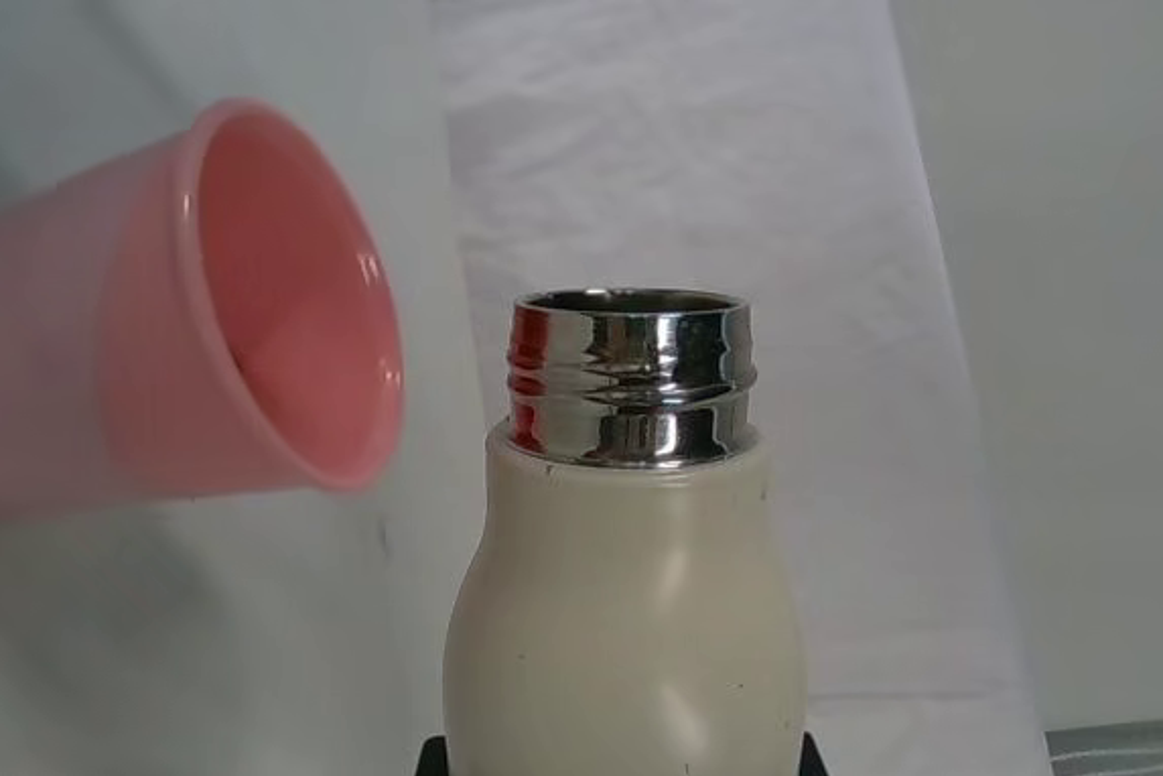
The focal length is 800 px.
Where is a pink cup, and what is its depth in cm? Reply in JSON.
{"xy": [167, 326], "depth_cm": 10.9}
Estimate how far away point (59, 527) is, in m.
0.181
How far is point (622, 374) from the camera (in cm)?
12.1
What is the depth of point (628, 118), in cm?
56.8
